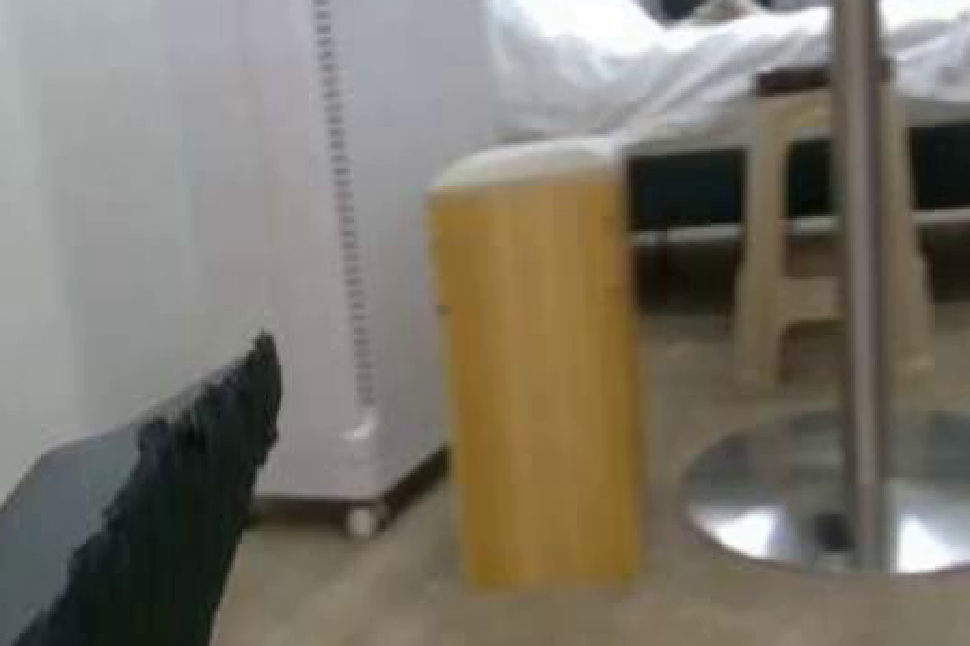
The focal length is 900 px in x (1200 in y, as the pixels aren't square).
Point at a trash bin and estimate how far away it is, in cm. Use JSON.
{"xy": [531, 218], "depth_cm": 109.7}
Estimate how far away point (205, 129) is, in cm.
133.6
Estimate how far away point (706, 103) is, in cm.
225.2
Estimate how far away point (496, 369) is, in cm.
113.4
